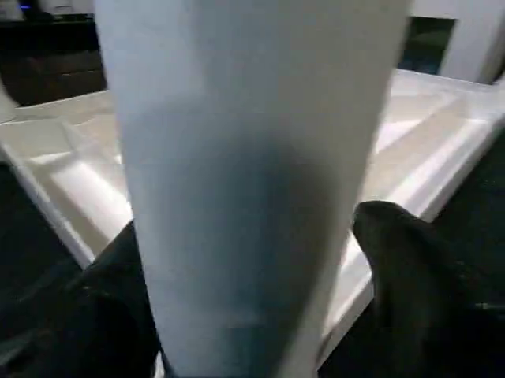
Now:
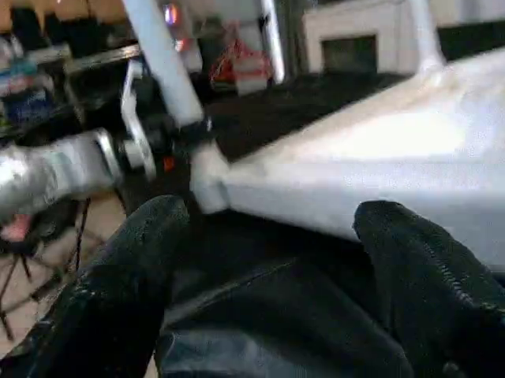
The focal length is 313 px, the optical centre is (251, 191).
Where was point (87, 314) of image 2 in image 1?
on the gripper
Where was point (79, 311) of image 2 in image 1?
on the gripper
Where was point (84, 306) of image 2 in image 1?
on the gripper
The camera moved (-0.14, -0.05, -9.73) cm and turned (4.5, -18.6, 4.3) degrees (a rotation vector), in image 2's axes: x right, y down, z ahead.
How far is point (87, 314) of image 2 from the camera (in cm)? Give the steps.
In image 1: it moves with the camera, so can't triangulate
Depth by eye: about 5.8 cm
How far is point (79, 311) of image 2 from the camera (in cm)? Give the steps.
In image 1: it moves with the camera, so can't triangulate
Depth by eye: about 5.8 cm
